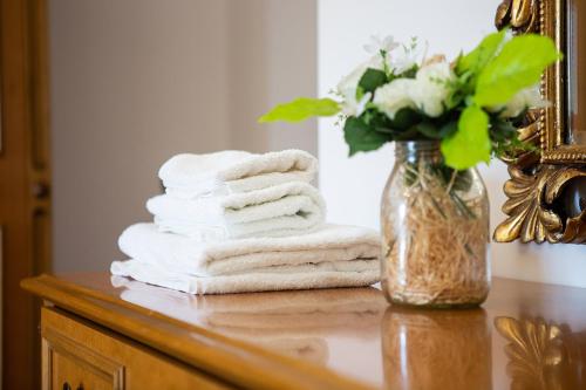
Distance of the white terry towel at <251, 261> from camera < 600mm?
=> nope
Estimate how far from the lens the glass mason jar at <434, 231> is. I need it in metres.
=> 1.256m.
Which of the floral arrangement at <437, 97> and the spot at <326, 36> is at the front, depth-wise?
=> Pretty sure it's the floral arrangement at <437, 97>.
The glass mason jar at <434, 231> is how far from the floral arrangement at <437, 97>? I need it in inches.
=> Best guess: 5.6in.
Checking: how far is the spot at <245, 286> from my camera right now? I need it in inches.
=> The spot at <245, 286> sits about 56.4in away.
